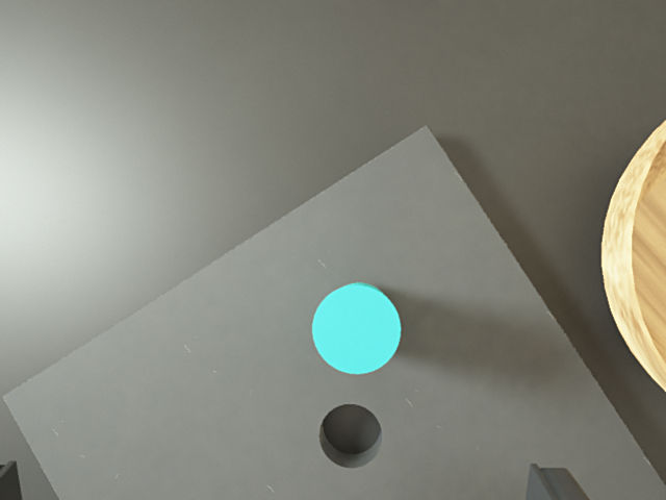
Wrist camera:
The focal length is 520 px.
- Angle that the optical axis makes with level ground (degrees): 85 degrees
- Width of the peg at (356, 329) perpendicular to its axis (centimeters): 2 cm
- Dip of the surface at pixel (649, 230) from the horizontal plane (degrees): 0 degrees
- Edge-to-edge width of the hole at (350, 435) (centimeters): 2 cm
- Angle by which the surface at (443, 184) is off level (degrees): 0 degrees
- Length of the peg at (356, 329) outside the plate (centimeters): 5 cm
